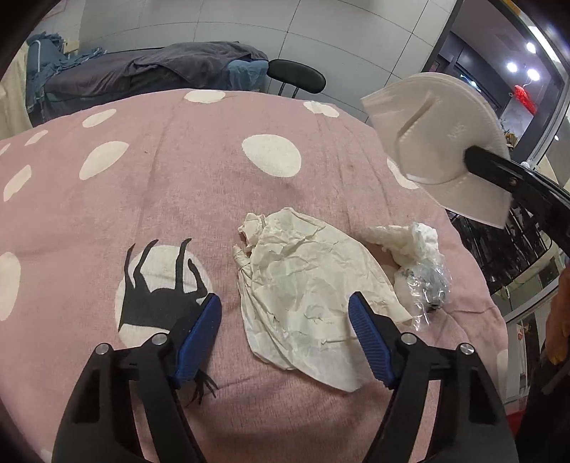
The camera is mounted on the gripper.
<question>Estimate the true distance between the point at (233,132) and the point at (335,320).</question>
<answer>8.8 inches</answer>
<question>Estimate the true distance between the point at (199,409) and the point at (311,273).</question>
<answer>4.1 inches</answer>
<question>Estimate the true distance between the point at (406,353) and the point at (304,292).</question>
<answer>2.8 inches</answer>
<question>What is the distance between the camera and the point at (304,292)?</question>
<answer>5.0 inches</answer>
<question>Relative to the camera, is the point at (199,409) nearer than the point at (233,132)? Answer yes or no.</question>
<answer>yes</answer>
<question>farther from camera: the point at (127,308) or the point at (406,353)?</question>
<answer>the point at (127,308)</answer>
